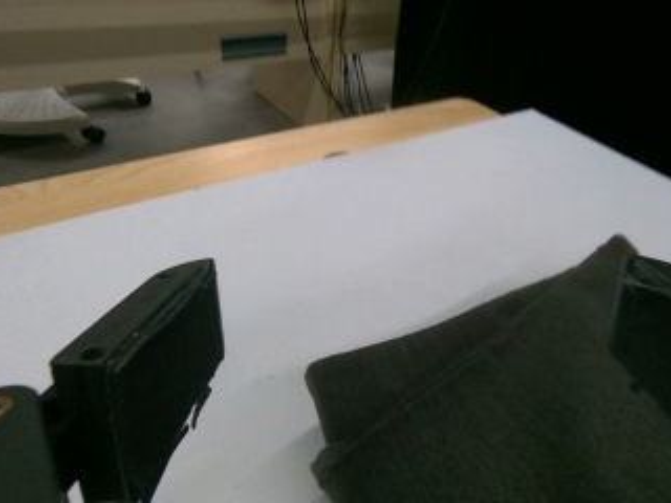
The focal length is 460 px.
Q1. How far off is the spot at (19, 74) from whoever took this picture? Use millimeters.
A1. The camera is 1131 mm from the spot at (19, 74).

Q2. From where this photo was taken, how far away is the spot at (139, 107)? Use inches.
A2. It's roughly 72.5 in from the lens.

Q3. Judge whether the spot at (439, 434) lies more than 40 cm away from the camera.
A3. no

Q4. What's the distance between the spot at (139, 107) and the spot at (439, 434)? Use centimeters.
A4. Around 194.1 cm, point to point.

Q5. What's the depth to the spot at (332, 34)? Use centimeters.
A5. Estimated at 146.5 cm.

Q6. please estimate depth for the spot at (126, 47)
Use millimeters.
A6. Roughly 1208 mm from the viewpoint.

